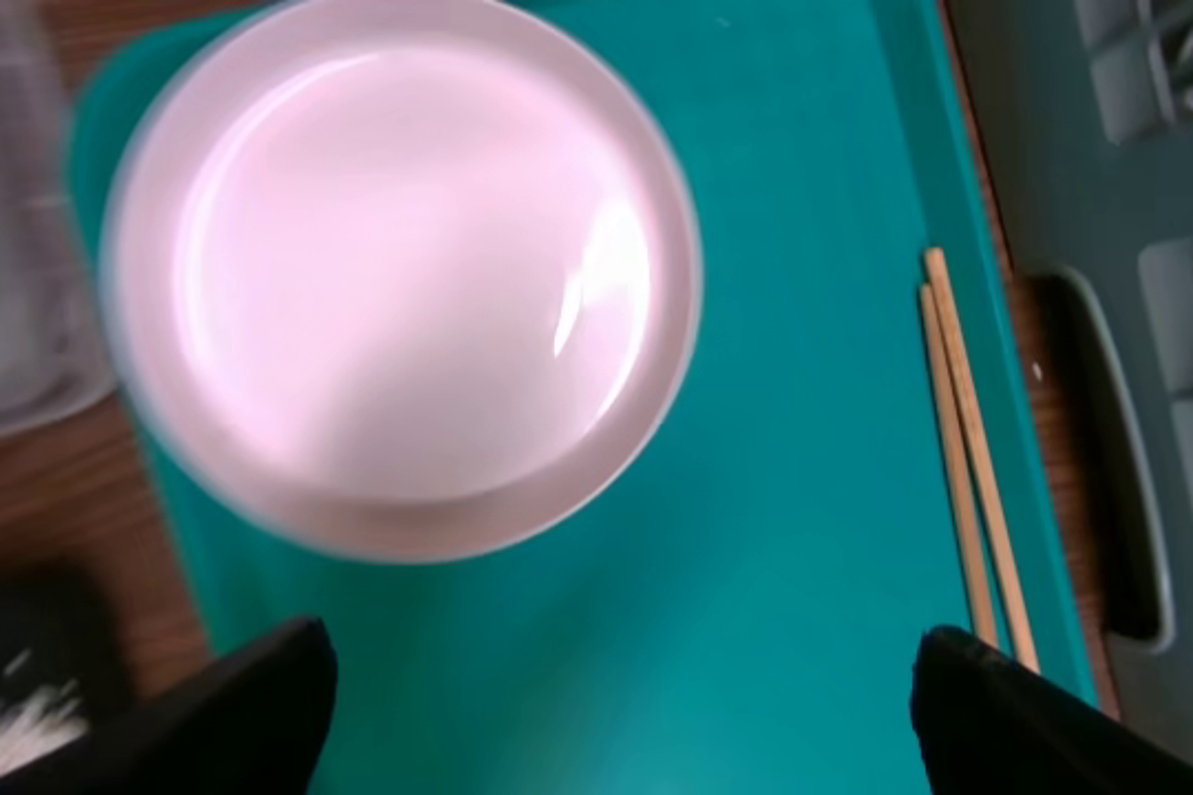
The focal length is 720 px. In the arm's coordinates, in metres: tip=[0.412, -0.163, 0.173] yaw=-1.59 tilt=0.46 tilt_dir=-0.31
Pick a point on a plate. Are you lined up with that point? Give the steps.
Plate: pixel (405, 279)
Spot straight below the gripper: (560, 487)
Error right in the picture ~ -0.054 m
Error up in the picture ~ 0.073 m
Picture right, in the arm's axes = (cos(yaw), sin(yaw)) = (cos(-1.59), sin(-1.59)) = (-0.019, -1.000)
Picture up, in the arm's axes = (-sin(yaw), cos(yaw)) = (1.000, -0.019)
Move = error right * picture right + error up * picture up = -0.054 * (-0.019, -1.000) + 0.073 * (1.000, -0.019) = (0.074, 0.053) m
Goal = tip + move = (0.412, -0.163) + (0.074, 0.053) = (0.486, -0.110) m
Length of the move = sqrt(0.074**2 + 0.053**2) = 0.091 m
Lined up (within 0.02 m)? 0.091 >= 0.02, so no
